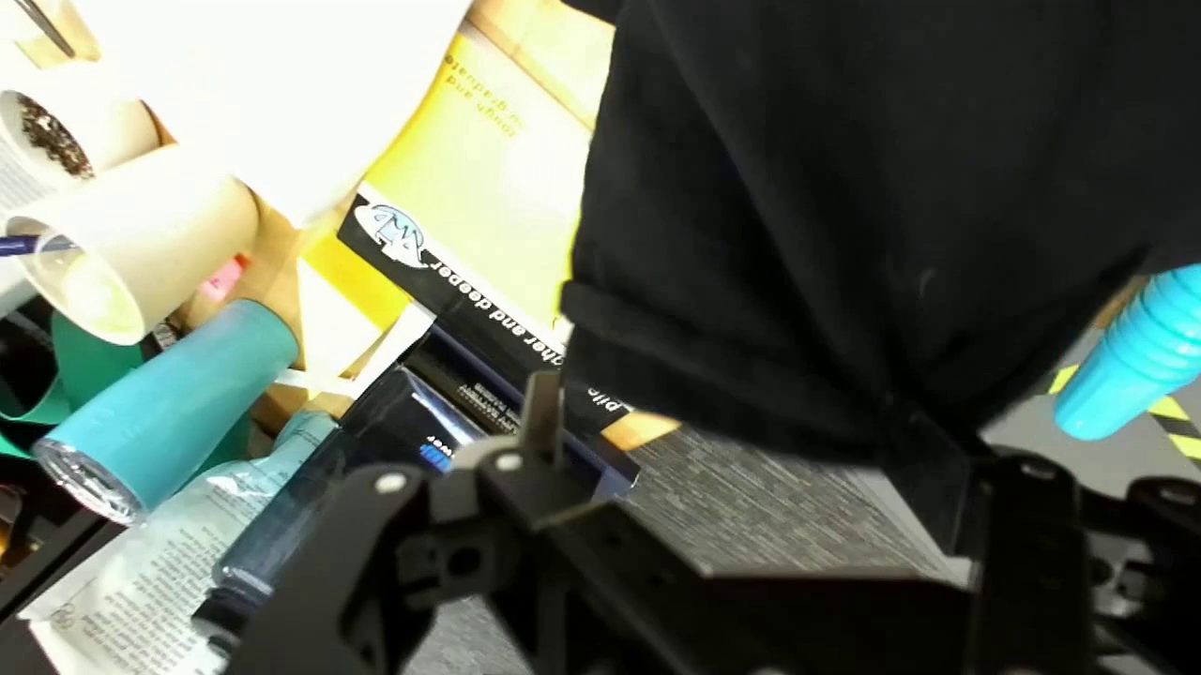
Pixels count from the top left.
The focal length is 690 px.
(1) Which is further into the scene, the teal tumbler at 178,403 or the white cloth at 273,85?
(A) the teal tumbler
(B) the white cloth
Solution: (A) the teal tumbler
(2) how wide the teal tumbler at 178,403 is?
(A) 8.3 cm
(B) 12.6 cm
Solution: (A) 8.3 cm
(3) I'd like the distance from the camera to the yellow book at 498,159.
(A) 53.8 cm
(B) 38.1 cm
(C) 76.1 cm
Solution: (B) 38.1 cm
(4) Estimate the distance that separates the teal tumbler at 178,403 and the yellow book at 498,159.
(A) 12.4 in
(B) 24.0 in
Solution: (A) 12.4 in
